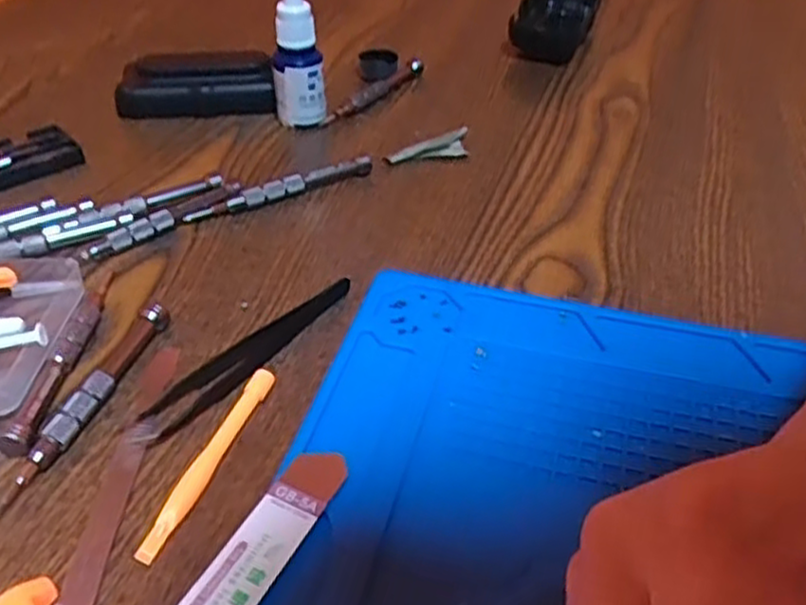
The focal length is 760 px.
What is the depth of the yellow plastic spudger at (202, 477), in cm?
26.6
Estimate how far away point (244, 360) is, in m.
0.305
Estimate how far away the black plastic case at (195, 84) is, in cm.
47.2
